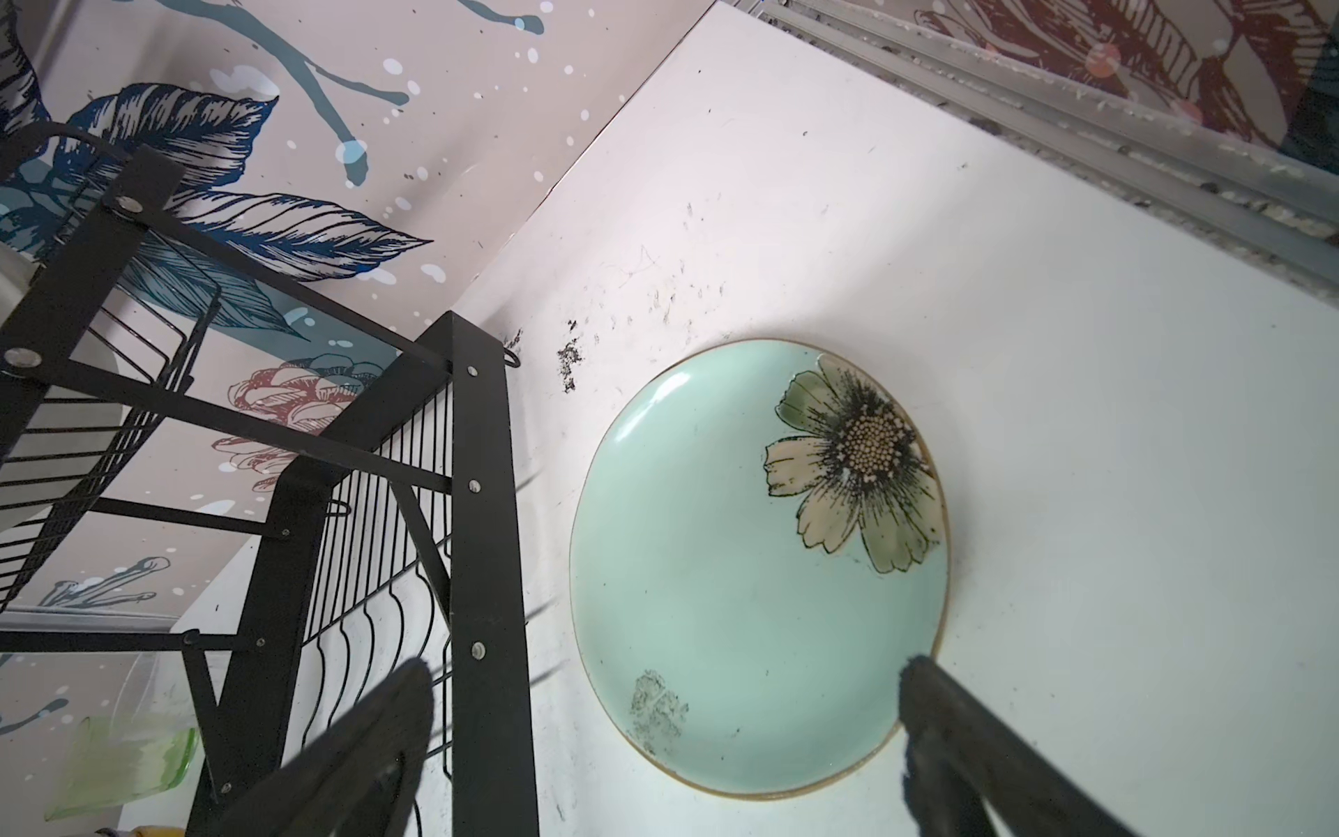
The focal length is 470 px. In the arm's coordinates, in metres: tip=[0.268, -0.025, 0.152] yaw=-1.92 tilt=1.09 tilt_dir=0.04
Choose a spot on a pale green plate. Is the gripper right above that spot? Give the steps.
Pale green plate: pixel (750, 637)
Going straight down, the gripper lands at: (850, 680)
Error right in the picture ≈ -0.043 m
Error up in the picture ≈ 0.017 m
Picture right, in the arm's axes = (cos(yaw), sin(yaw)) = (cos(-1.92), sin(-1.92)) = (-0.342, -0.940)
Picture up, in the arm's axes = (-sin(yaw), cos(yaw)) = (0.940, -0.342)
Move = error right × picture right + error up × picture up = -0.043 × (-0.342, -0.940) + 0.017 × (0.940, -0.342) = (0.031, 0.035) m
New position = tip + move = (0.268, -0.025) + (0.031, 0.035) = (0.299, 0.010) m
Length of the move = √(0.031² + 0.035²) = 0.047 m
Lined up (within 0.02 m)? 0.047 ≥ 0.02, so no
